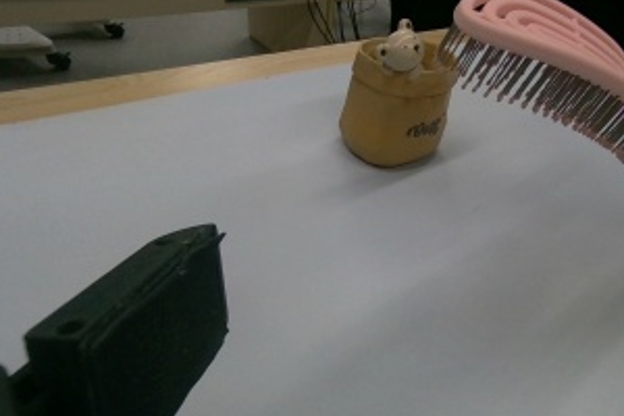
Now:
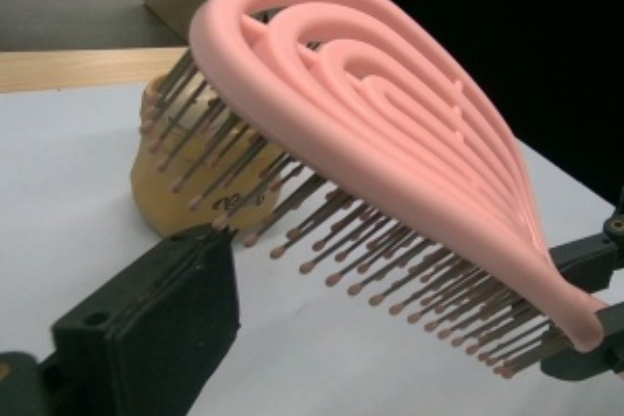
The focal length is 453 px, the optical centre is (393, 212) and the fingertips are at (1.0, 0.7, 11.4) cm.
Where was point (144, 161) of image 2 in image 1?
[357, 105]
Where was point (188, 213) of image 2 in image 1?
[391, 139]
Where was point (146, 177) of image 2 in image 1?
[357, 116]
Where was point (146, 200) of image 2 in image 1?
[358, 135]
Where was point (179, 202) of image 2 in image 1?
[387, 130]
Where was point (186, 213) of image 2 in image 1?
[390, 139]
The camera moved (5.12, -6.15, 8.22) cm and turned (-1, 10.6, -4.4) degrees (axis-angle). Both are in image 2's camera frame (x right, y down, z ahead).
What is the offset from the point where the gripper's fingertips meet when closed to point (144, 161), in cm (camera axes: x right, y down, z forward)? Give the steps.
Match in image 1: (357, 105)
Lens distortion: small
With the camera's turn undone = (357, 105) rotated by (1, -10.6, 4.4) degrees = (279, 87)
Parallax in x = 279 - 144 = 135 px
Pixels from centre = 279 - 393 = -114 px
Depth = (focal length · move right - pixels from centre · move ahead) / parallax = (453 · 5.12 - (-114) · 8.22) / 135 = (2319.36 - (-937.08)) / 135 = 3256.44 / 135 = 24.1 cm
Right of the camera ≈ -13.4 cm
Down from the camera ≈ -2.8 cm
Offset = (right, down, depth) - fingertips = (-13.4, -2.8, 24.1) - (1.0, 0.7, 11.4) = (-14.4, -3.5, 12.7) cm
Would the fingertips close on that exact spot? no
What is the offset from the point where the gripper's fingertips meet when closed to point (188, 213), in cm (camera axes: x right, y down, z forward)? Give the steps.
Match in image 1: (391, 139)
Lens distortion: small
With the camera's turn undone = (391, 139) rotated by (1, -10.6, 4.4) degrees = (312, 126)
Parallax in x = 312 - 188 = 124 px
Pixels from centre = 312 - 393 = -81 px
Depth = (focal length · move right - pixels from centre · move ahead) / parallax = (453 · 5.12 - (-81) · 8.22) / 124 = (2319.36 - (-665.82)) / 124 = 2985.18 / 124 = 24.1 cm
Right of the camera = (x - centre x) · depth / focal length = (188 - 393) · 24.1 / 453 = -10.9 cm
Down from the camera = (y - centre y) · depth / focal length = (213 - 212) · 24.1 / 453 = 0.1 cm
Offset = (right, down, depth) - fingertips = (-10.9, 0.1, 24.1) - (1.0, 0.7, 11.4) = (-11.9, -0.6, 12.7) cm
Would the fingertips close on that exact spot? no
